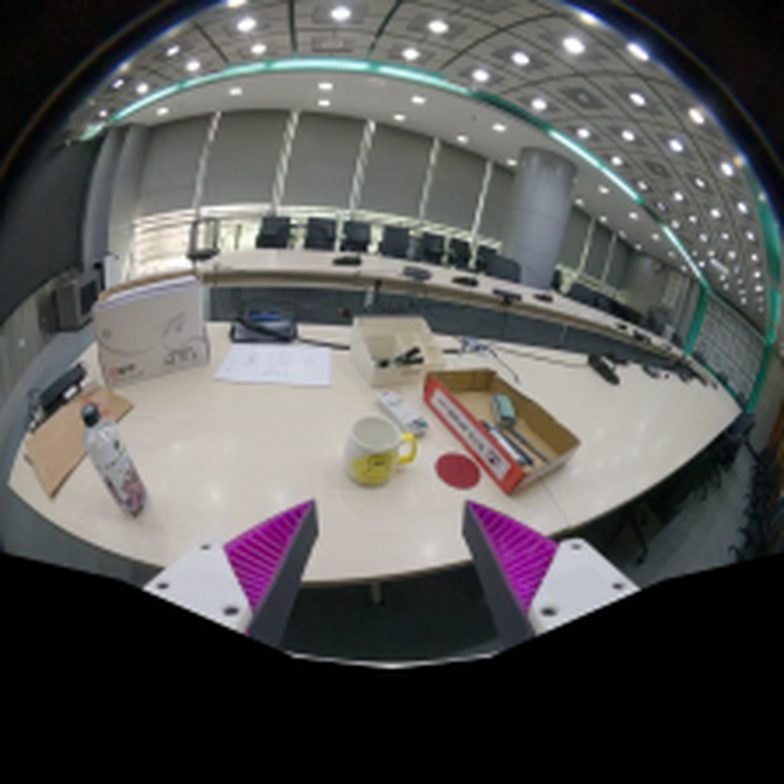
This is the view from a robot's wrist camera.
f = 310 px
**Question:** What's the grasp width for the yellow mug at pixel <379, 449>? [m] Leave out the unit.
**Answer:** 0.109

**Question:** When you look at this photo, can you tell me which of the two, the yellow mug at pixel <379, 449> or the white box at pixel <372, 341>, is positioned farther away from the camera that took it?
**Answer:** white box

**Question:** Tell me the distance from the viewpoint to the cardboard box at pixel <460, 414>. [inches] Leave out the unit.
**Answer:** 24.7

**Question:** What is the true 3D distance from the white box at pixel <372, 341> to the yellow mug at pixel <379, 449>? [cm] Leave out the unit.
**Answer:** 40.8

